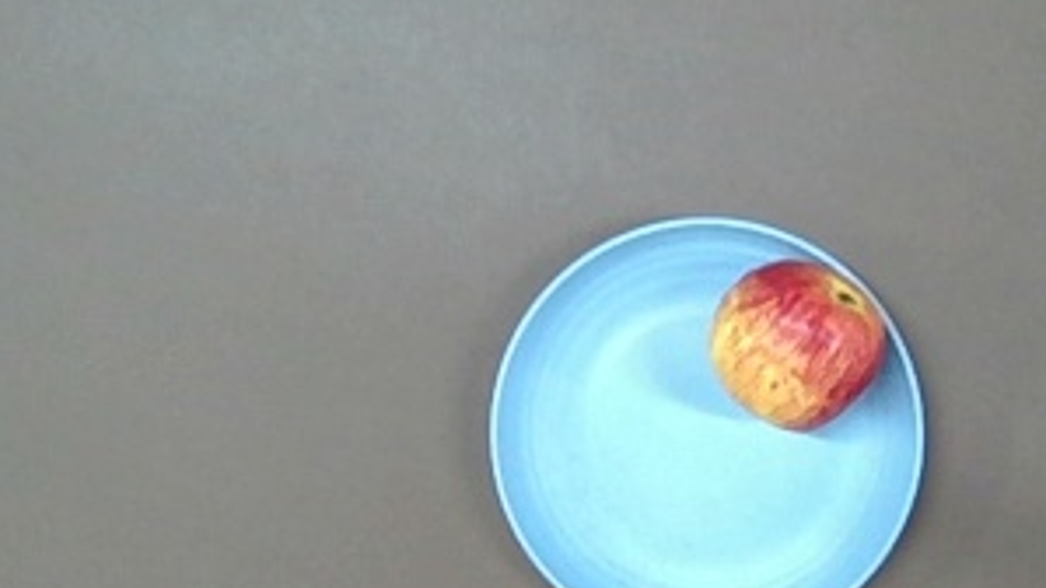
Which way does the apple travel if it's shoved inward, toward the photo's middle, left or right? left
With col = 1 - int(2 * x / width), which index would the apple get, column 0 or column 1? column 0
